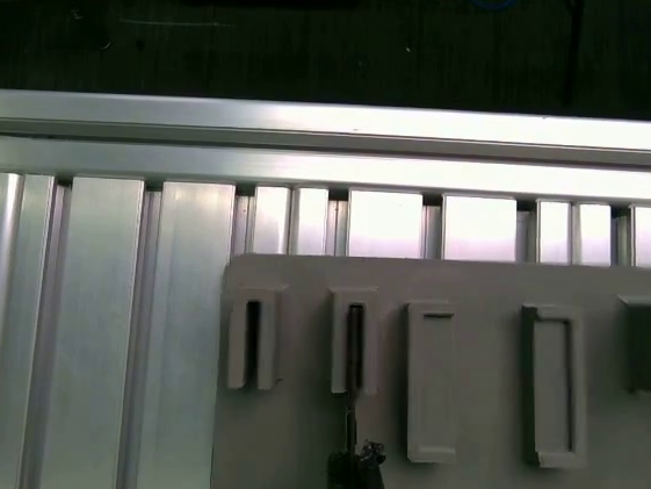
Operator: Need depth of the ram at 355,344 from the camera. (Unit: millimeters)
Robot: Maybe 162 mm.
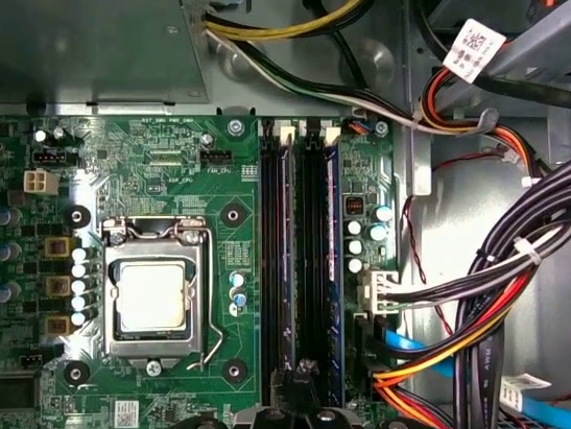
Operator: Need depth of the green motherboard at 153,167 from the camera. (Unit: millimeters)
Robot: Maybe 200 mm.
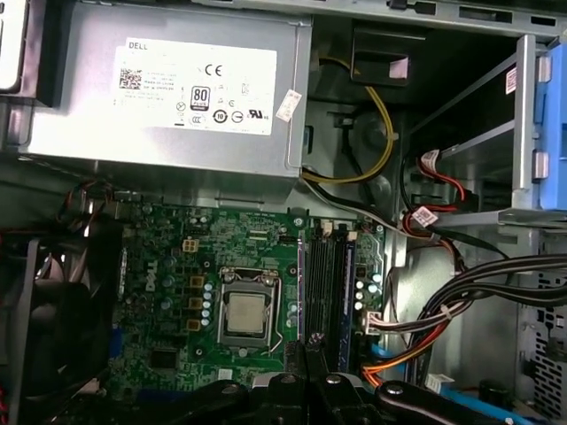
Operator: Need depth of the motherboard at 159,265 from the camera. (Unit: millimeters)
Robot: Maybe 304 mm.
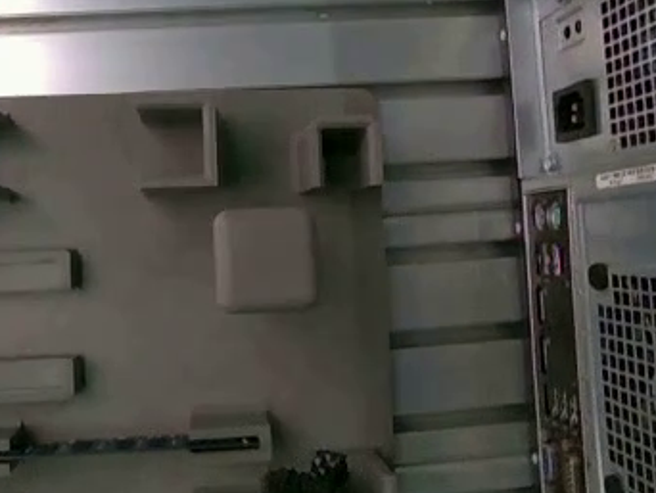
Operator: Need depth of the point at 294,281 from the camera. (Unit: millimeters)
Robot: Maybe 212 mm.
